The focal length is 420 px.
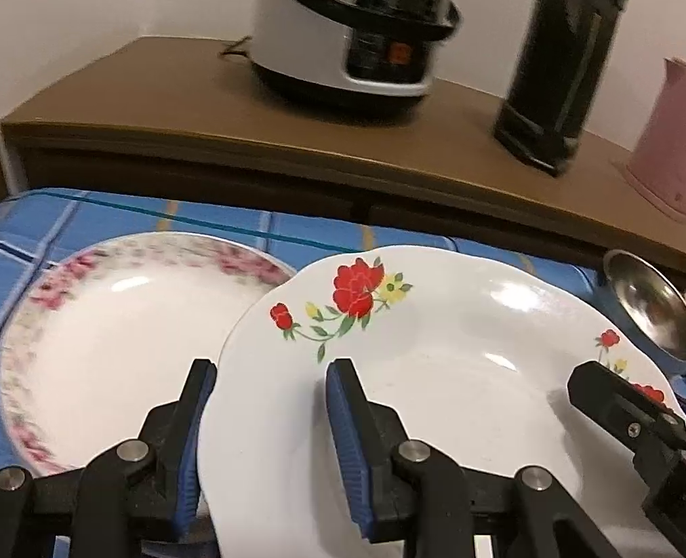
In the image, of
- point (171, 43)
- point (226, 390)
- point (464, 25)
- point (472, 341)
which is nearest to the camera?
point (226, 390)

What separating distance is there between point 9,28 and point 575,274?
24.32 inches

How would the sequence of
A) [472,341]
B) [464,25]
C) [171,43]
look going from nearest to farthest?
[472,341]
[171,43]
[464,25]

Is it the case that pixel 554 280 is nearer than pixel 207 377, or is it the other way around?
pixel 207 377

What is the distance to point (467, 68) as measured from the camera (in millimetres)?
660

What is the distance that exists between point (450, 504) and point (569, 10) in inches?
18.64

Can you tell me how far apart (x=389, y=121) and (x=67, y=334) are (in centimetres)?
37.3

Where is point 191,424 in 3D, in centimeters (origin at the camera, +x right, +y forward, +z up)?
(-3.3, 8.6, -3.3)

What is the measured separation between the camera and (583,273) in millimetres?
390

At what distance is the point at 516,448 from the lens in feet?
0.455

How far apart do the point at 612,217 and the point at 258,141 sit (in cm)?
40.4

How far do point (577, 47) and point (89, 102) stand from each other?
0.513m

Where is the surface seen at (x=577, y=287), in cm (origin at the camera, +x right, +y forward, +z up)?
(23.4, 36.7, -1.1)

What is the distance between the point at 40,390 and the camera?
16.4 centimetres

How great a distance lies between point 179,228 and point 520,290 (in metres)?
0.237

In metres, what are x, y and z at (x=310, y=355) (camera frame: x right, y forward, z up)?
(-0.010, 0.133, -0.025)

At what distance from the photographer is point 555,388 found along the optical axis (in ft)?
0.516

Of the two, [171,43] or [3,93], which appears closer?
[3,93]

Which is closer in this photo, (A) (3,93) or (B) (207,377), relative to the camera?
(B) (207,377)

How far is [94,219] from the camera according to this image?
0.909 ft

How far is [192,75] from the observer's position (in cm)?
43.8

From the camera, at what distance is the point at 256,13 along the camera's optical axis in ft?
1.200

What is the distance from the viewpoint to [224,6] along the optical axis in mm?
566
